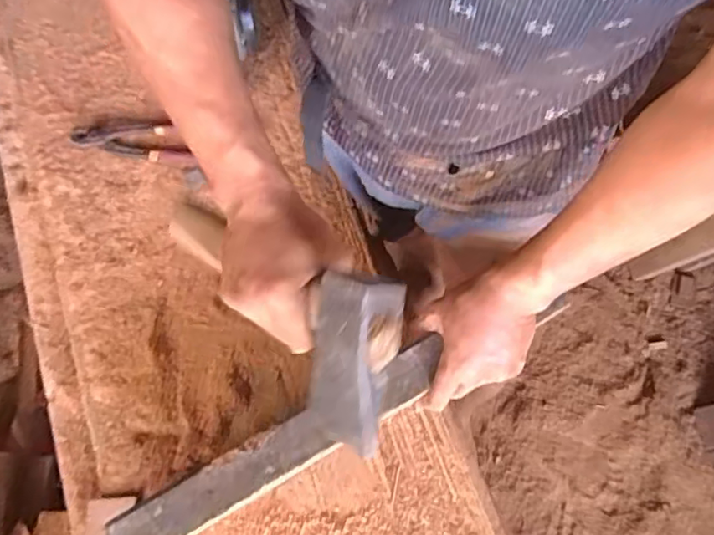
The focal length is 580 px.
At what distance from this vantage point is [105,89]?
77.8 centimetres

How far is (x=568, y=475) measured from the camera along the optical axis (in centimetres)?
123.0

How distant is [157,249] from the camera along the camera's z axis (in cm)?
71.0

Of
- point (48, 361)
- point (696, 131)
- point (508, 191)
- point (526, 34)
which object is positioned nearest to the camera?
point (526, 34)

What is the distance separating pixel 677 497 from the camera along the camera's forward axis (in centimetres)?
118.7

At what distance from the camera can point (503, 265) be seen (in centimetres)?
49.2

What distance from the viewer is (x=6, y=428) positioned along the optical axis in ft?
3.018

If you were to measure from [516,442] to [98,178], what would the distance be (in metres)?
0.968

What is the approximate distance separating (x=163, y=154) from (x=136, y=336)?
222 mm

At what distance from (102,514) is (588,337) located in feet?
3.460

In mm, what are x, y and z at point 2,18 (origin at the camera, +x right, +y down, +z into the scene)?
(-481, -341, 819)

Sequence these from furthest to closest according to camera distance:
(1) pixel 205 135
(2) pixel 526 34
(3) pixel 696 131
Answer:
1. (1) pixel 205 135
2. (3) pixel 696 131
3. (2) pixel 526 34

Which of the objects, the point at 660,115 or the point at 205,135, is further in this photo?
the point at 205,135

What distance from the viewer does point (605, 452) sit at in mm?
1234

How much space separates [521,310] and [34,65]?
712mm

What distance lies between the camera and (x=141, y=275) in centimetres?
70.2

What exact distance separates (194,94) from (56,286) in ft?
1.351

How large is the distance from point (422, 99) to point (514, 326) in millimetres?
222

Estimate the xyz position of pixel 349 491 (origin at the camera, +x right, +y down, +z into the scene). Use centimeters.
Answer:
(-0.6, 24.0, 63.1)

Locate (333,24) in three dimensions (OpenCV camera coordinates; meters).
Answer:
(-0.016, -0.174, 0.407)

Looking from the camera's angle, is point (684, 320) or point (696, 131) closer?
point (696, 131)

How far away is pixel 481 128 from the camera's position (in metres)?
0.436

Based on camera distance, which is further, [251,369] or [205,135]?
[251,369]
